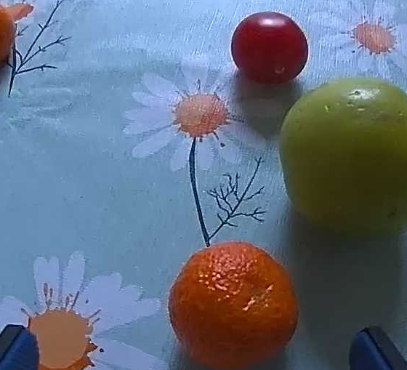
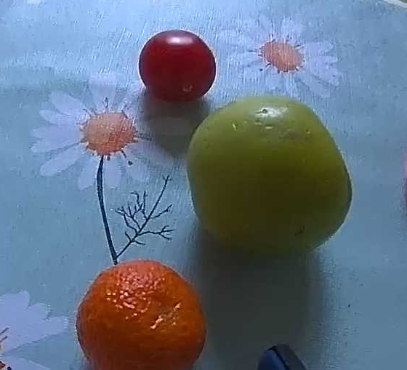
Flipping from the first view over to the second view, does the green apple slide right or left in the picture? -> left
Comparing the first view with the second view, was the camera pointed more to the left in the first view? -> yes
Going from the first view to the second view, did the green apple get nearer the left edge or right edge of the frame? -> left edge
